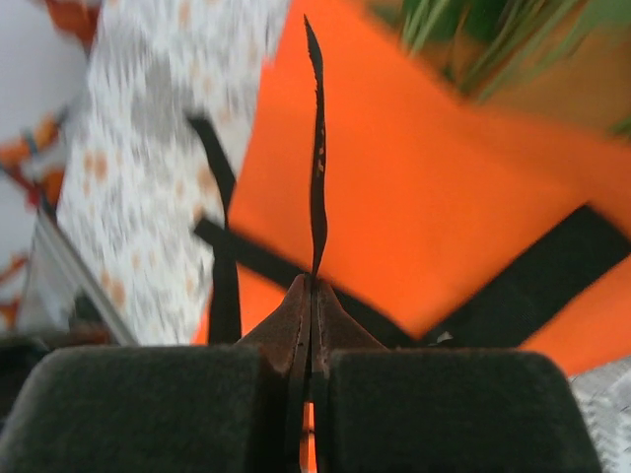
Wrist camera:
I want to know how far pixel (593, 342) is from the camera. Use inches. That's 7 in.
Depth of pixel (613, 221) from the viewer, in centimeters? Somewhere near 17 cm.
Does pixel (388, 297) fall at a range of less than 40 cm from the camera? Yep
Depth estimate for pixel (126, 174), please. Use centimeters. 50 cm from the camera.
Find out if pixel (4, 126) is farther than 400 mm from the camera Yep
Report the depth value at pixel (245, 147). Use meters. It's roughly 0.37 m from the lens.
